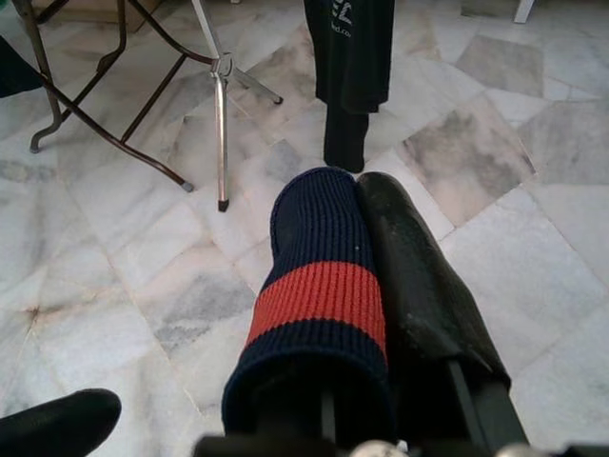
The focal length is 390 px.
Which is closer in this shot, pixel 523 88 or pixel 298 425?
pixel 298 425

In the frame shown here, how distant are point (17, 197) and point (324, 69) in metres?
0.998

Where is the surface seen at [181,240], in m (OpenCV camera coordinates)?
(-0.325, 0.042, 1.013)

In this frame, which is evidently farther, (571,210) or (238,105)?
(238,105)

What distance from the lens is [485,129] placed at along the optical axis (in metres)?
1.092

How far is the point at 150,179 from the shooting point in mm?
1132

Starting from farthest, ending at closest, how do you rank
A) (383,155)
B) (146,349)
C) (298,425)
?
(383,155), (146,349), (298,425)

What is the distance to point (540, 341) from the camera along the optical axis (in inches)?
31.38

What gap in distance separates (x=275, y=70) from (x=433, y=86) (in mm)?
529

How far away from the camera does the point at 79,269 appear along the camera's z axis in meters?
1.004

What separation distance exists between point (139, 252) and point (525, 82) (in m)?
1.232

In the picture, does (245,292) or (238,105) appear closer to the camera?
(245,292)

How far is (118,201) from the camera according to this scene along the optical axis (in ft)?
3.621

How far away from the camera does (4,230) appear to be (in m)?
1.096

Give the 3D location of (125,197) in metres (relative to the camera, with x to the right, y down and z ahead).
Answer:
(-0.518, -0.078, 1.107)

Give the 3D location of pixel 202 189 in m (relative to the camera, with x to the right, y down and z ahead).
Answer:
(-0.290, -0.098, 1.090)

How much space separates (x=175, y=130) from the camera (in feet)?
4.021

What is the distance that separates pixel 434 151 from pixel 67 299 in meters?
1.042

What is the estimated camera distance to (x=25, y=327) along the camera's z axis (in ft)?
3.086

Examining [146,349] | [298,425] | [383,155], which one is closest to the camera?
[298,425]

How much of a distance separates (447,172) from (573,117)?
41.1 cm

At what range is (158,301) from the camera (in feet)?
3.070

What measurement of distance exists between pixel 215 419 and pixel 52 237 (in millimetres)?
689
